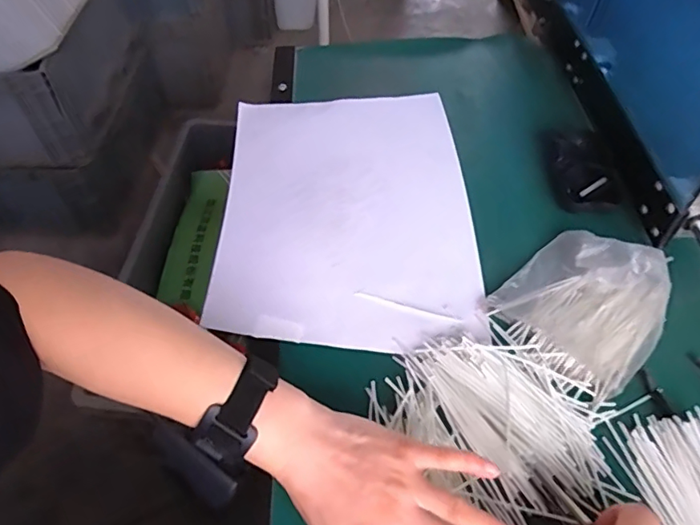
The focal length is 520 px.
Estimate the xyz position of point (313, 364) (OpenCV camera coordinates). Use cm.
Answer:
(-3.2, 8.5, 43.8)

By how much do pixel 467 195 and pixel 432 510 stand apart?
13.16 inches

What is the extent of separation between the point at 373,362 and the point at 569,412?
0.147 metres

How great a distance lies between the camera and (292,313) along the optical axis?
46.0 cm

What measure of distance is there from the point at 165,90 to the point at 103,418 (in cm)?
127.6

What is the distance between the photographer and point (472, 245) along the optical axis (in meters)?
0.518

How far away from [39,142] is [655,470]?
4.453 feet

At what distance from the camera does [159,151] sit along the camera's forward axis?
167.7 cm

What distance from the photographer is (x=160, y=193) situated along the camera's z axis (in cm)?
93.2

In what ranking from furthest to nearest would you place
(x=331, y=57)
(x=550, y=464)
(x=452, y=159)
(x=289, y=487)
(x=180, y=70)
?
(x=180, y=70), (x=331, y=57), (x=452, y=159), (x=550, y=464), (x=289, y=487)

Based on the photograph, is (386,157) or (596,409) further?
(386,157)

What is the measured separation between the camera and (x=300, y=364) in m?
0.439

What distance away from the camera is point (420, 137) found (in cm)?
60.9

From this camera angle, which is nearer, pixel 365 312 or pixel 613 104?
pixel 365 312

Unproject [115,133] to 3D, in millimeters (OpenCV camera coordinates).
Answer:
(-741, -407, 1545)

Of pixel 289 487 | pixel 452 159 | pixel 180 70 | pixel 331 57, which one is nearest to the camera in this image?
pixel 289 487

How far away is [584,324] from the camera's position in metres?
0.459

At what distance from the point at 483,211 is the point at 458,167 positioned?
5.9 centimetres

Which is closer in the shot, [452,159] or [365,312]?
[365,312]

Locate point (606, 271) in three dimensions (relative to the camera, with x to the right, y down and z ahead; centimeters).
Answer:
(22.0, 0.7, 48.0)

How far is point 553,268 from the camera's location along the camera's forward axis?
19.58 inches

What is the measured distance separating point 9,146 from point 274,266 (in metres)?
1.120

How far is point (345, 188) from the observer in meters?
0.565
